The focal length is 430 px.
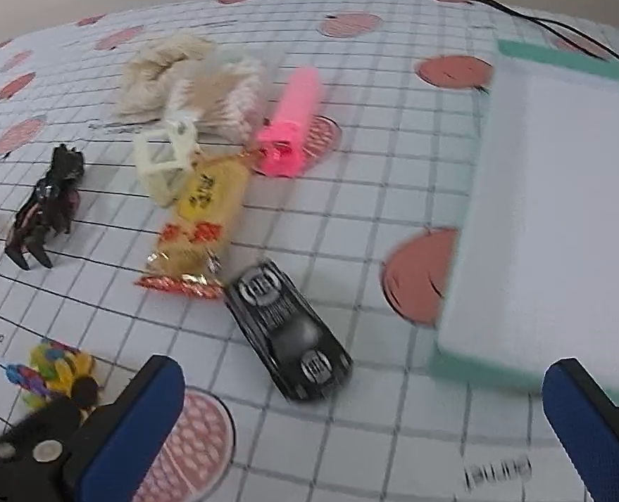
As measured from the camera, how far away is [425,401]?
175 millimetres

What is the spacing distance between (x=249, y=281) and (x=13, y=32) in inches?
41.37

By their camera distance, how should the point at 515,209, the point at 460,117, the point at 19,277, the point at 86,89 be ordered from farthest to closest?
the point at 86,89 > the point at 460,117 > the point at 19,277 > the point at 515,209

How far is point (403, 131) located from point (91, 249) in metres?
0.226

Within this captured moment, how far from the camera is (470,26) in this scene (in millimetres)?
396

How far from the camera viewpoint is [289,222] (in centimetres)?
25.0

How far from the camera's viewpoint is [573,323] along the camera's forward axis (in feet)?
0.598

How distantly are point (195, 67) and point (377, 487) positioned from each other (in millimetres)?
312

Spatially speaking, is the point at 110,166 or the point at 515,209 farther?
the point at 110,166

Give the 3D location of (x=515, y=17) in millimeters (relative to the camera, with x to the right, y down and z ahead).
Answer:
(231, -269, 405)

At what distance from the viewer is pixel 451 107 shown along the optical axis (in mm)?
302

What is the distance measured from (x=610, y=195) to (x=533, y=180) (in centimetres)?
5.5

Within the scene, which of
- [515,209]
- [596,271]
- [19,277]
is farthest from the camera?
[19,277]

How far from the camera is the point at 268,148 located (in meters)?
0.265

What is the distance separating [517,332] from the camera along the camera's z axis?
186 mm

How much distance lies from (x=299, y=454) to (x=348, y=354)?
52mm

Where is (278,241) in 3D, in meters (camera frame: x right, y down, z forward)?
(-0.017, -0.005, 0.242)

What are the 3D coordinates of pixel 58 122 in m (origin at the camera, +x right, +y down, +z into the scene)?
(-0.262, -0.127, 0.378)

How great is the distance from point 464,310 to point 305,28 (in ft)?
1.184

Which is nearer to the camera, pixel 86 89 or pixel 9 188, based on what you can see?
pixel 9 188

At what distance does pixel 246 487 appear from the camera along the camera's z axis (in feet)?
0.534

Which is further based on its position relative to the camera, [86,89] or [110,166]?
[86,89]

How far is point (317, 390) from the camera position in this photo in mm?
175
